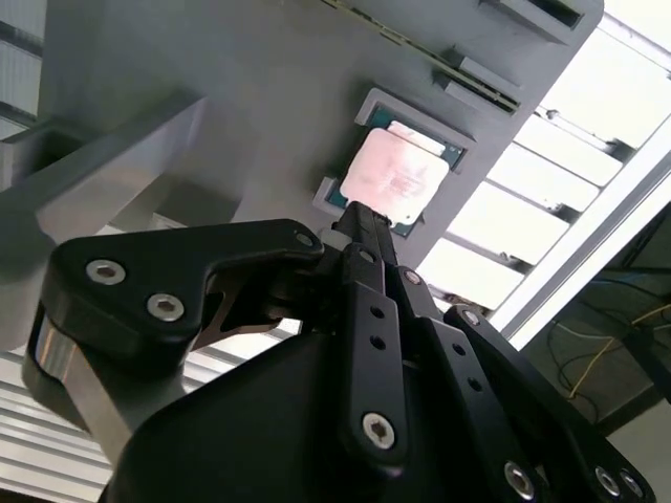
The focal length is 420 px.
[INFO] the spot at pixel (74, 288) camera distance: 2.6 inches.
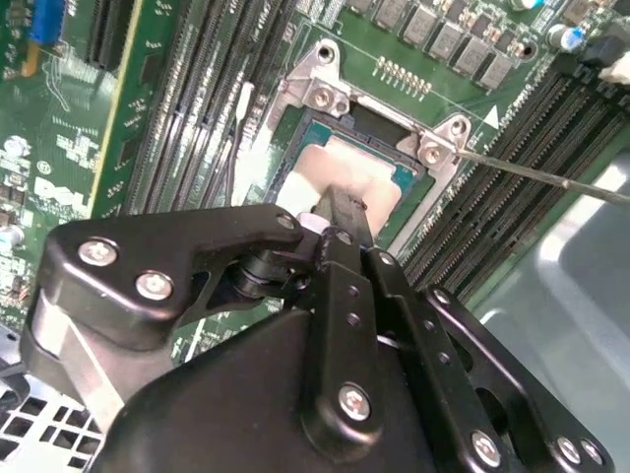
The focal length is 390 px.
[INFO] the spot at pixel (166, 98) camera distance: 5.5 inches.
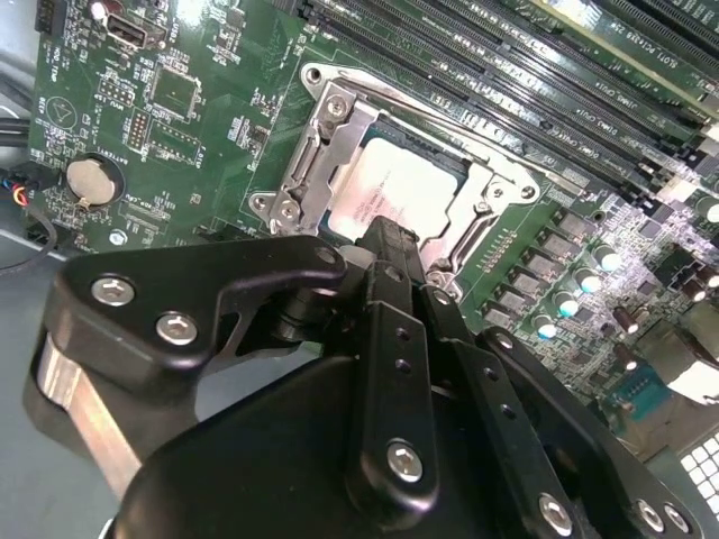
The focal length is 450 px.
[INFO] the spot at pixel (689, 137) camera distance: 6.3 inches.
